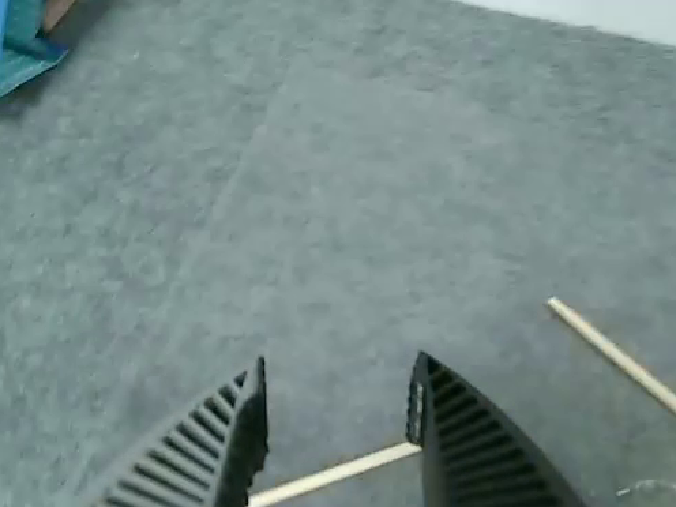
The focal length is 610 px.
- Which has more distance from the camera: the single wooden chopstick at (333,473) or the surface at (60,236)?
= surface at (60,236)
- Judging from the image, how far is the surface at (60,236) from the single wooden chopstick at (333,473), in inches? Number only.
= 7.7
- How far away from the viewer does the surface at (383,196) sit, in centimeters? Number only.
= 35.5
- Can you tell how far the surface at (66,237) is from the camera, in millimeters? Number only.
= 334
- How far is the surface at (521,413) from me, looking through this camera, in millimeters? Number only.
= 294
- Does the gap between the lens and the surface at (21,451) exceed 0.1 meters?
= Yes.
